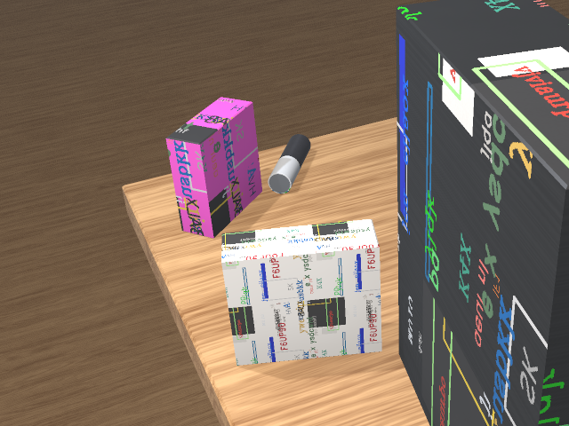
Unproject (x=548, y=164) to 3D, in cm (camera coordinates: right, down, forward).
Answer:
(7.4, -1.4, 23.3)

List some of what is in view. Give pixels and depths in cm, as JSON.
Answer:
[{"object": "battery", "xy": [289, 164], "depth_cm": 63.1}, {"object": "box", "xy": [303, 291], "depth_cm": 44.3}]

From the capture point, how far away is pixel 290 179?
62.0 cm

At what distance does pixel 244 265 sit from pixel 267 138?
6.787ft

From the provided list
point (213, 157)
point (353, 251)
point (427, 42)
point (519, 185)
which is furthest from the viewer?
point (213, 157)

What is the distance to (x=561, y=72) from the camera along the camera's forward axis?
0.286 m

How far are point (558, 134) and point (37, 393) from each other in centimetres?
153.8

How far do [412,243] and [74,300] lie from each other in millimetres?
1584

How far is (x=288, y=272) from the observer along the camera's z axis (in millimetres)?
436

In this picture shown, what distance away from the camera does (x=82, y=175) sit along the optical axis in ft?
7.818

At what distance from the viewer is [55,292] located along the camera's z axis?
190.7 centimetres

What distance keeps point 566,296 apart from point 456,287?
0.095 meters

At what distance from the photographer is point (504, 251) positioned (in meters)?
0.275

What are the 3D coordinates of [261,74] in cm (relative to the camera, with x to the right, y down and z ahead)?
(-8.0, -48.7, 291.1)

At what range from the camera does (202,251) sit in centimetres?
57.1

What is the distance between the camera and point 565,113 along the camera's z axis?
0.850 feet

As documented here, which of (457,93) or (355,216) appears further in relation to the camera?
(355,216)

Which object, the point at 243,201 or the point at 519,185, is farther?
the point at 243,201
